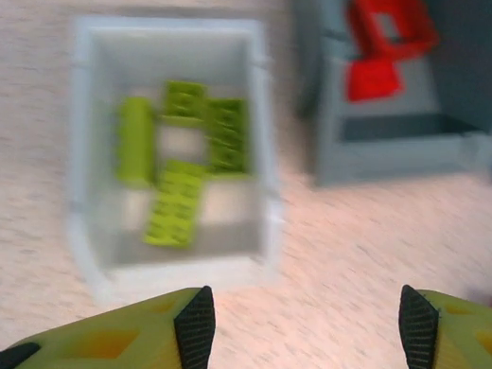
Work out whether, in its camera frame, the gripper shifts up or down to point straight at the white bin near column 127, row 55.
Up.
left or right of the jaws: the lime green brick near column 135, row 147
Left.
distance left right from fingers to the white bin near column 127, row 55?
12.9 cm to the left.
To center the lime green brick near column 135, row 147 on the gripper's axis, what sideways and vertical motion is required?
12.3 cm to the left, 3.0 cm down.
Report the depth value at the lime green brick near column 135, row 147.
Approx. 26.1 cm.
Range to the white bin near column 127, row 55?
Approx. 25.8 cm.
